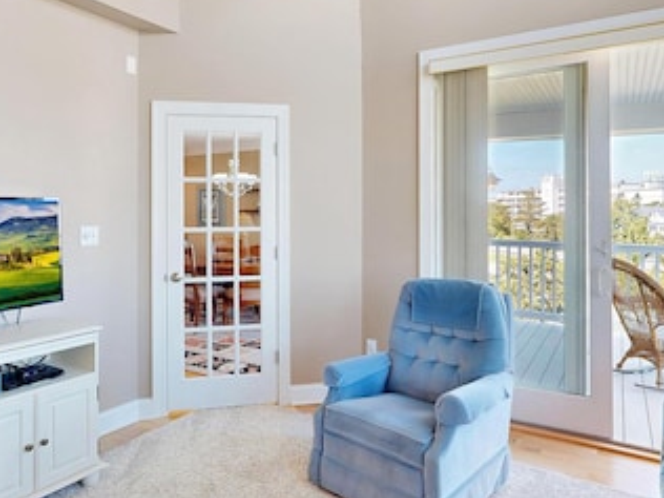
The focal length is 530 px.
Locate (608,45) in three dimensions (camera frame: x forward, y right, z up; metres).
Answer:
(2.88, 1.51, 1.13)

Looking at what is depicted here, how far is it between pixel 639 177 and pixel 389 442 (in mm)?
4378

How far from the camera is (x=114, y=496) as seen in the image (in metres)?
2.51

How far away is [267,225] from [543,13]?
7.08 ft

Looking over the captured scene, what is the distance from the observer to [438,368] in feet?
8.71

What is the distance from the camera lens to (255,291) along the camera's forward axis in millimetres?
3645

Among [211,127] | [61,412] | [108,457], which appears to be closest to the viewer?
[61,412]

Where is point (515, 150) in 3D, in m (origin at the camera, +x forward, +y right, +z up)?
(3.33, 1.15, 0.63)

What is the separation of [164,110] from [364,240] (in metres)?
1.64

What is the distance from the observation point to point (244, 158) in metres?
3.55

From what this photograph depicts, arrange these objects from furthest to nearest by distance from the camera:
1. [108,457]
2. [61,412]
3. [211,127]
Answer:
1. [211,127]
2. [108,457]
3. [61,412]

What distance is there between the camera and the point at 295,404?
3717mm

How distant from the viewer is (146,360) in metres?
3.48

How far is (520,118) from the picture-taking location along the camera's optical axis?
331cm

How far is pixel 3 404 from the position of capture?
2.20 meters

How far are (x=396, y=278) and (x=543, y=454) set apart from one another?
1.34 metres

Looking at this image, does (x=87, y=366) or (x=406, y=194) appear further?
(x=406, y=194)

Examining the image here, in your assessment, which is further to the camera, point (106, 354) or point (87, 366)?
point (106, 354)

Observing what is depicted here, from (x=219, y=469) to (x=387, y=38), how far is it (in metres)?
2.89

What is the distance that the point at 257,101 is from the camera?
139 inches

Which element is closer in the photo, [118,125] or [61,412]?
[61,412]

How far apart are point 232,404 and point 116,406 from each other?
0.74 meters

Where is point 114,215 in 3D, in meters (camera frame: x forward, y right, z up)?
(3.28, -1.39, 0.22)
